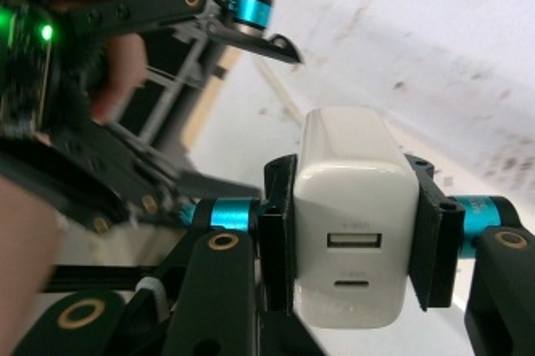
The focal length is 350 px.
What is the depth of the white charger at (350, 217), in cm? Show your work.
Actual span ~ 2.9 cm
Opposite edges: (295, 217), (414, 217)
Span in pixels = 414 - 295 = 119 px
Depth = focal length * actual span / span in pixels = 350 * 2.9 / 119 = 8.5 cm
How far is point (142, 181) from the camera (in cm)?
15.4
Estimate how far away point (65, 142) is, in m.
0.146
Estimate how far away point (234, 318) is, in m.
0.051
